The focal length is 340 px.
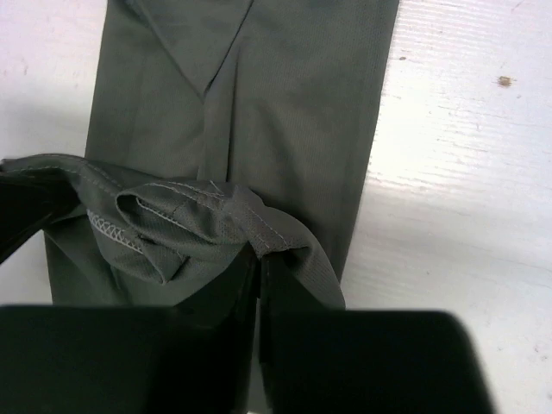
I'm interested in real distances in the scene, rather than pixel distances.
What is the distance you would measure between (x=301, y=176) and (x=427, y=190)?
7.3 cm

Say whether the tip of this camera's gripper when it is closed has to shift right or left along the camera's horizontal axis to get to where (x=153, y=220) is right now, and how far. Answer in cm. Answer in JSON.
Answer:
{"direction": "left", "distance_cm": 5.2}

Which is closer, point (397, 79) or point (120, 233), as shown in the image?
point (120, 233)

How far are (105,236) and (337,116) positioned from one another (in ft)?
0.47

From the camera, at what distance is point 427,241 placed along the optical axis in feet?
0.64

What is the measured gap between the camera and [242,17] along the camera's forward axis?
0.658 feet

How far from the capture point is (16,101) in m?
0.24

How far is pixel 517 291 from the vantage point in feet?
0.62

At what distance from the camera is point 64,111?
0.23 meters

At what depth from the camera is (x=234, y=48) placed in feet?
0.66

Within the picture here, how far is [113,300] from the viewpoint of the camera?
0.713 ft

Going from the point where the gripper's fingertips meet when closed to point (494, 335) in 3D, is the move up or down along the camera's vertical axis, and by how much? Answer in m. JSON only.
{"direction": "down", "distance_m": 0.055}

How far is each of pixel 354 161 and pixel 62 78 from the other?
0.21 m

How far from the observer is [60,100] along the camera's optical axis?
234 millimetres

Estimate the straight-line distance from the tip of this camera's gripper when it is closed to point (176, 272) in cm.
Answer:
4.9

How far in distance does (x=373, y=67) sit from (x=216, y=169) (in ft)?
0.36

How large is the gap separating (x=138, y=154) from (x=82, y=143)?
0.05m

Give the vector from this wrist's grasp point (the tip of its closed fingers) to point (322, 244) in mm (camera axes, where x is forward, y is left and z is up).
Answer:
(55, -34, -3)

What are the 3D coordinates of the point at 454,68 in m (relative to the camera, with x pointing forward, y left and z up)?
(0.184, -0.098, 0.079)

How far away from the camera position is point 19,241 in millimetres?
160

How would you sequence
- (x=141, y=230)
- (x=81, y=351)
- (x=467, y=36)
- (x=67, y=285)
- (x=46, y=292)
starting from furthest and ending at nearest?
(x=46, y=292) > (x=67, y=285) > (x=467, y=36) > (x=141, y=230) > (x=81, y=351)

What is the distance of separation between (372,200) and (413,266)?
4.6 cm

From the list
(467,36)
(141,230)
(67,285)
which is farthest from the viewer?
(67,285)

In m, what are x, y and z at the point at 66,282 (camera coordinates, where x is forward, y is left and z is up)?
(0.221, 0.138, -0.046)

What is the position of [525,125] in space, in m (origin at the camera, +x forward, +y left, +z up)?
(0.180, -0.135, 0.047)

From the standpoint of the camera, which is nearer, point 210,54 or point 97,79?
point 210,54
